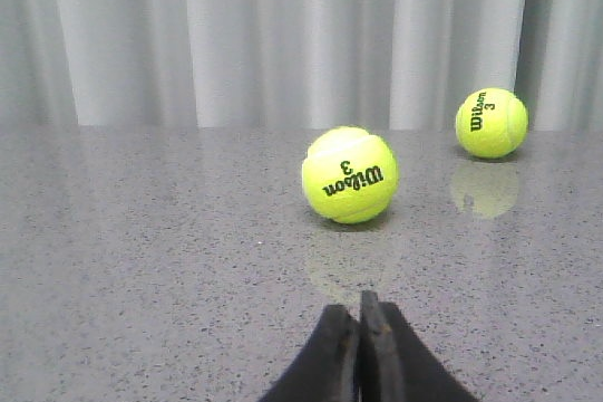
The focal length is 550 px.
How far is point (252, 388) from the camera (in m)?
0.234
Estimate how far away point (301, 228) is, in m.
0.386
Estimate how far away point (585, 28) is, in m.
0.629
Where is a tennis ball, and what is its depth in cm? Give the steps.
Location: (350, 170)
Edge pixels: (302, 174), (398, 174)
Size in pixels = 398 - 302 = 96 px
Real size ~ 6.6 cm
Depth = focal length * real size / size in pixels = 550 * 6.6 / 96 = 37.8 cm
